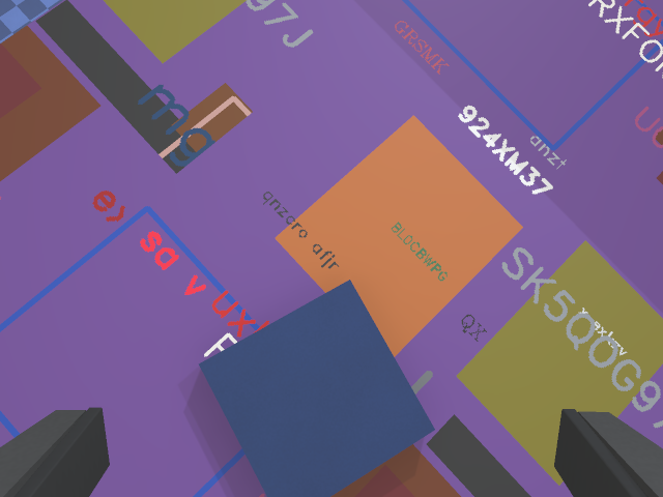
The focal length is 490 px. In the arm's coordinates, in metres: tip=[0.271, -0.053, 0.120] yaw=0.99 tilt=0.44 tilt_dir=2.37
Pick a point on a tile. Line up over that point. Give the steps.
Tile: at (316, 398)
Where the gripper would land: (311, 391)
Error right in the image: about 0.001 m
Error up in the image: about -0.002 m
Image right, in the arm's axes = (cos(yaw), sin(yaw)) = (cos(0.99), sin(0.99)) = (0.549, 0.836)
Image up, in the arm's axes = (-sin(yaw), cos(yaw)) = (-0.836, 0.549)
Move = error right * image right + error up * image up = 0.001 * (0.549, 0.836) + (-0.002) * (-0.836, 0.549) = (0.002, 0.000) m
New position = tip + move = (0.271, -0.053) + (0.002, 0.000) = (0.273, -0.053) m
Length of the move = sqrt(0.002^2 + 0.000^2) = 0.002 m
Lined up already (within 0.02 m)? 0.002 < 0.02, so yes
